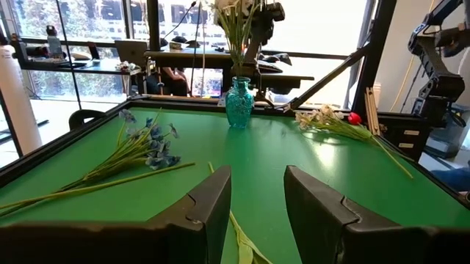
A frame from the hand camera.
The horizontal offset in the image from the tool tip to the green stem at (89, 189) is 9.4 inches left.
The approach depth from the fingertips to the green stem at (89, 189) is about 8.4 inches.
